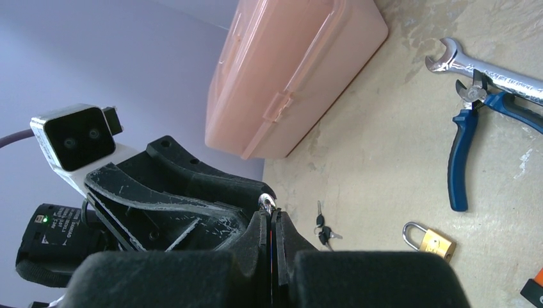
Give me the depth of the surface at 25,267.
Looks like 21.8cm.
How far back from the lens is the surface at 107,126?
Roughly 22.3cm.
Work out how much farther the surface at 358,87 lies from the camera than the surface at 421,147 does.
14.0cm farther.
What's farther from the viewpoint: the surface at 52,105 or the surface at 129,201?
The surface at 52,105, I'd say.
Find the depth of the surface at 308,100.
It's about 53.4cm away.
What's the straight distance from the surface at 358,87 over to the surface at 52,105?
I'd say 73.8cm.
